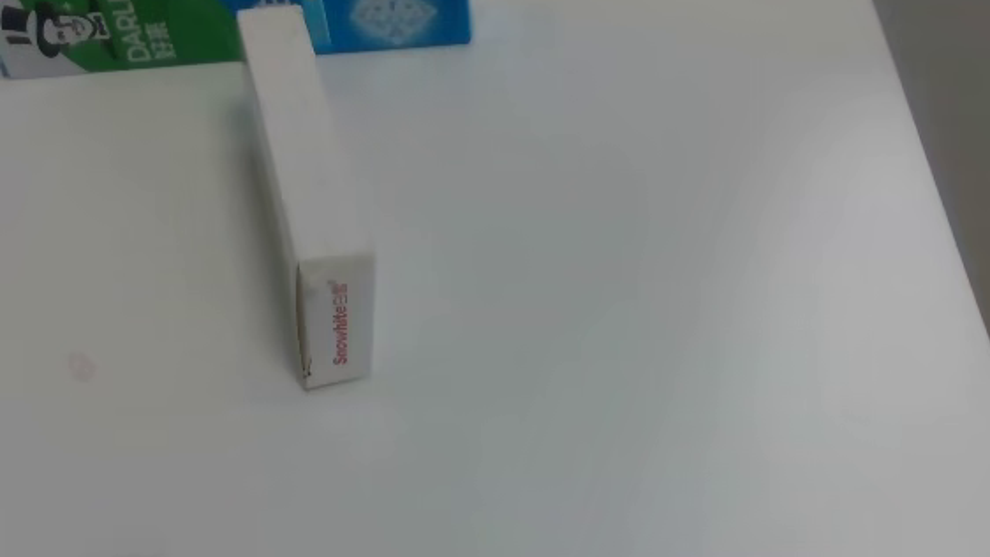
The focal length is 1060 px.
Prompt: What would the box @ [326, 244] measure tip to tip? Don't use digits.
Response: Sixteen centimetres

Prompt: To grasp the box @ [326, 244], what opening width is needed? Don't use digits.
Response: Three centimetres

